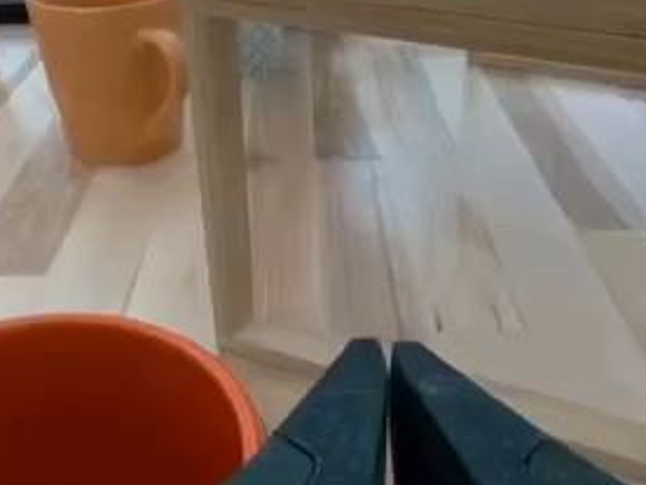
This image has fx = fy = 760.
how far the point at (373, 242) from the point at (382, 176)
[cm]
7.5 centimeters
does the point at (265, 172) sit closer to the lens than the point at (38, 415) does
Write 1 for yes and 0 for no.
0
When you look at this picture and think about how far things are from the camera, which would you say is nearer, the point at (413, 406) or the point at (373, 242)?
the point at (413, 406)
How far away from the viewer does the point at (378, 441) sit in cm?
7.4 centimeters
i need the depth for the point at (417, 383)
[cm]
8.9 centimeters
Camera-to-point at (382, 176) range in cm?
46.6 centimeters
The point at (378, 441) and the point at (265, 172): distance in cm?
40.2 centimeters
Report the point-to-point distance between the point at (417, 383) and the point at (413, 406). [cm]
0.3 centimeters
